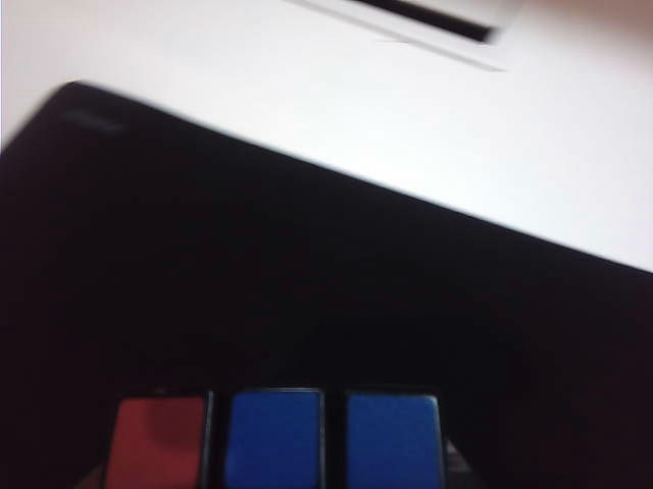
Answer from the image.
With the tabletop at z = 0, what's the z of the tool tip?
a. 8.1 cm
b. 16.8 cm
a
